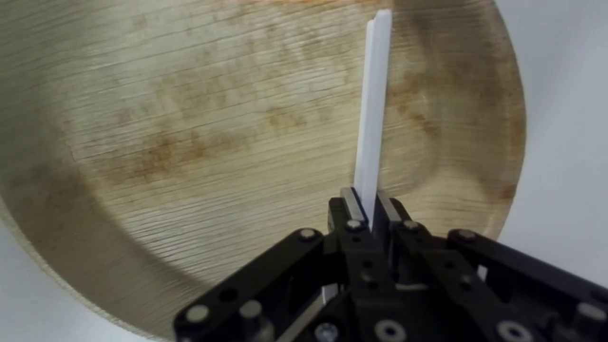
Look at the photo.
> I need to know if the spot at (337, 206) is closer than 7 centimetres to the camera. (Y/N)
N
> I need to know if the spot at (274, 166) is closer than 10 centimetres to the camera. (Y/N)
N
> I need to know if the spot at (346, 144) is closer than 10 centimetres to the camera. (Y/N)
N
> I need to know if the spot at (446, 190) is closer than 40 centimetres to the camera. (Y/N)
Y
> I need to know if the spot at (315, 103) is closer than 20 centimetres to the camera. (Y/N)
Y
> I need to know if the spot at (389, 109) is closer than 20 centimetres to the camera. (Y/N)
Y
